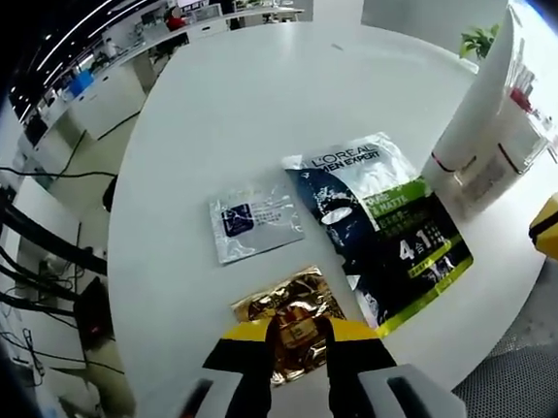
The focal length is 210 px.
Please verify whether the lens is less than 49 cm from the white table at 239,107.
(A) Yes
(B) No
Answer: A
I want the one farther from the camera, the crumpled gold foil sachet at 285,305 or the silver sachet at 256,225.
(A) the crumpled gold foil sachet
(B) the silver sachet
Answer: B
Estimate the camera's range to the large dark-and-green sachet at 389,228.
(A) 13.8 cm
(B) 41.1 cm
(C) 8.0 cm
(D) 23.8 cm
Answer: A
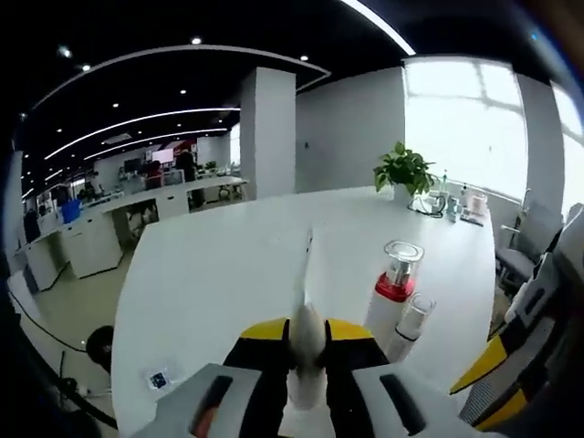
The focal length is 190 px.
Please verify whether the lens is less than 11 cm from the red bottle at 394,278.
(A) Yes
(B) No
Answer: B
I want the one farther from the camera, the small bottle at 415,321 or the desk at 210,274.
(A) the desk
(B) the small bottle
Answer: A
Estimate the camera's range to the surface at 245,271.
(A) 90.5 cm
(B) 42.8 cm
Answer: B
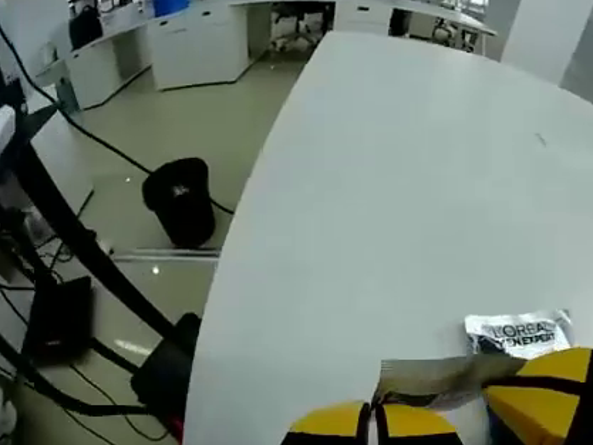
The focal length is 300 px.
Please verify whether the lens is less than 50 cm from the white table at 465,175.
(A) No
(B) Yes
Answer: B
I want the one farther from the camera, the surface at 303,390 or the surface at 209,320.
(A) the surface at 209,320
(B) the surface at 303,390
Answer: A
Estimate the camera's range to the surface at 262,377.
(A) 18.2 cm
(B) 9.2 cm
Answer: A
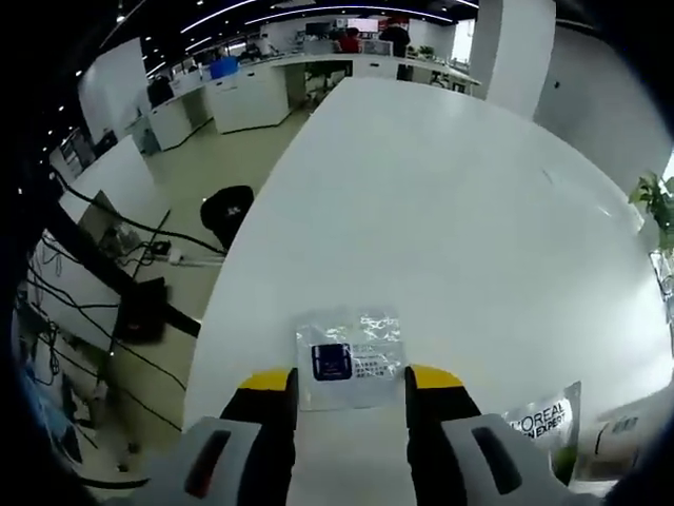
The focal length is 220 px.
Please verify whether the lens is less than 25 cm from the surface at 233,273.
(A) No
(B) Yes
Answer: B
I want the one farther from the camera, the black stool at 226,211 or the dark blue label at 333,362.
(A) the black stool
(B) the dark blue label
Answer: A
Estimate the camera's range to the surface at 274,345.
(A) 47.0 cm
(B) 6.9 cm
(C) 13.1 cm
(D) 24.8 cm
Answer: C
